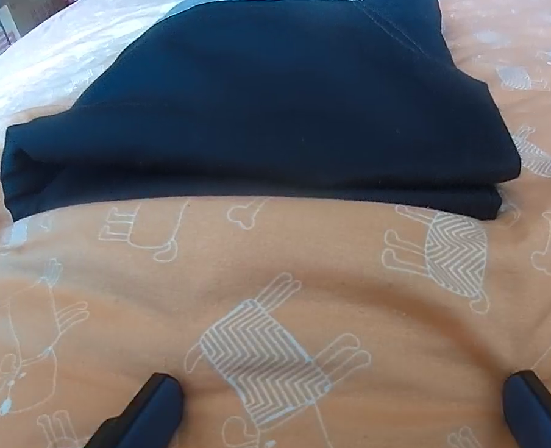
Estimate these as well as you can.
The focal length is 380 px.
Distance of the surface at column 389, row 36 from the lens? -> Roughly 20.8 cm
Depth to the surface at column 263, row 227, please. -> Roughly 13.6 cm
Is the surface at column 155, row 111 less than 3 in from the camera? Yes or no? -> No
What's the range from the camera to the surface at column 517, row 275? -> Roughly 10.4 cm
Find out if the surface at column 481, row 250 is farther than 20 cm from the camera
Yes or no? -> No
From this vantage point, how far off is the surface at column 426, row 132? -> Roughly 14.8 cm
